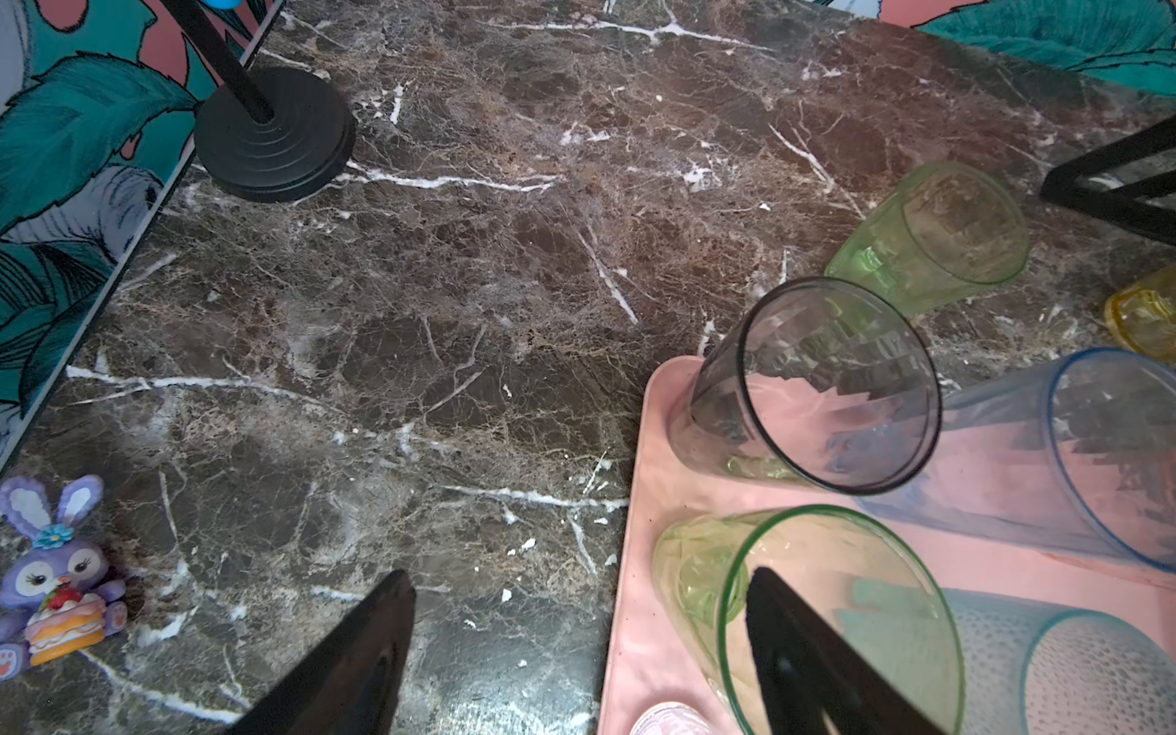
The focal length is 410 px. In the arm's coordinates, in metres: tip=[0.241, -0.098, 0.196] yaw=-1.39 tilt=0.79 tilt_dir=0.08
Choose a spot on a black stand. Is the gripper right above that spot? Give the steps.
Black stand: pixel (275, 124)
Going straight down, the gripper lands at: (541, 535)
Offset right in the image: about -0.210 m
Offset up in the image: about 0.277 m
Image right, in the arm's axes = (cos(yaw), sin(yaw)) = (cos(-1.39), sin(-1.39)) = (0.180, -0.984)
Image up, in the arm's axes = (-sin(yaw), cos(yaw)) = (0.984, 0.180)
Move = offset right * image right + offset up * image up = -0.210 * (0.180, -0.984) + 0.277 * (0.984, 0.180) = (0.235, 0.257) m
Target = tip + move = (0.241, -0.098) + (0.235, 0.257) = (0.476, 0.159) m
Length of the move = sqrt(0.235^2 + 0.257^2) = 0.348 m
Lined up (within 0.02 m)? 0.348 >= 0.02, so no
